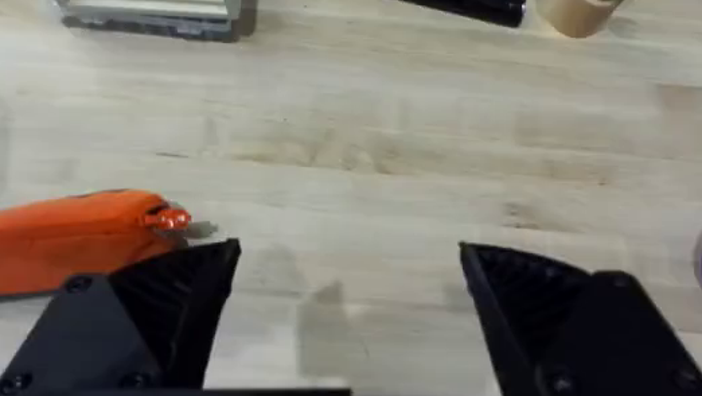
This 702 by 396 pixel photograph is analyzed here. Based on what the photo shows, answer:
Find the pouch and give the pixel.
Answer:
(45,244)

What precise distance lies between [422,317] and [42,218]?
1.157 ft

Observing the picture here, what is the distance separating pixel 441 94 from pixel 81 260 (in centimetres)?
39.5

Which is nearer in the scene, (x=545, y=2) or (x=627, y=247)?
(x=627, y=247)

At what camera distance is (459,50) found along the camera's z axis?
22.30 inches

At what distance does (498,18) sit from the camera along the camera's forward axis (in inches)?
22.49

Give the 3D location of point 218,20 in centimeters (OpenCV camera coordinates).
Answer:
(-14.0, -18.6, 52.0)

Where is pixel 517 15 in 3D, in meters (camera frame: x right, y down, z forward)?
(0.188, -0.206, 0.563)

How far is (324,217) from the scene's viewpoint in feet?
1.662

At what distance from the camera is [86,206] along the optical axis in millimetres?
428

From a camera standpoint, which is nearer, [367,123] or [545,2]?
[367,123]

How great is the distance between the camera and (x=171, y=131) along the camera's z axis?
1.717 ft

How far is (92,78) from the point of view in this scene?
0.535 metres

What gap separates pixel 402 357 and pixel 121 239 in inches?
11.05

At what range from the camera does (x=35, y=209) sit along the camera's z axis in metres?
0.417

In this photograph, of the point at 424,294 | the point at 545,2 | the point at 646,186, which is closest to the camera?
the point at 424,294

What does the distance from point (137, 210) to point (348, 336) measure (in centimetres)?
22.7

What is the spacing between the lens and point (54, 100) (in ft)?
1.728
